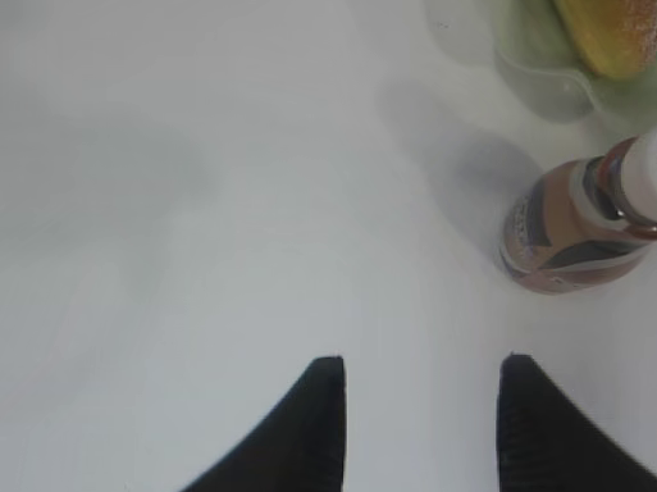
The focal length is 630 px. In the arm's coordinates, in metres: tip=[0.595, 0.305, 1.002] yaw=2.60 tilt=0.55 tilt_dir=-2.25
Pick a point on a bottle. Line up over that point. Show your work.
Bottle: pixel (591, 218)
Spot straight below the gripper: (380, 366)
Gap right in the image ≈ 0.076 m
Gap up in the image ≈ 0.060 m
Image right, in the arm's axes = (cos(yaw), sin(yaw)) = (cos(2.60), sin(2.60)) = (-0.857, 0.516)
Image up, in the arm's axes = (-sin(yaw), cos(yaw)) = (-0.516, -0.857)
Move = gap right × image right + gap up × image up = 0.076 × (-0.857, 0.516) + 0.060 × (-0.516, -0.857) = (-0.096, -0.012) m
New position = tip + move = (0.595, 0.305) + (-0.096, -0.012) = (0.499, 0.293) m
Distance to move = √((-0.096)² + (-0.012)²) = 0.097 m
Lined up before the move (within 0.02 m)? 0.097 ≥ 0.02, so no
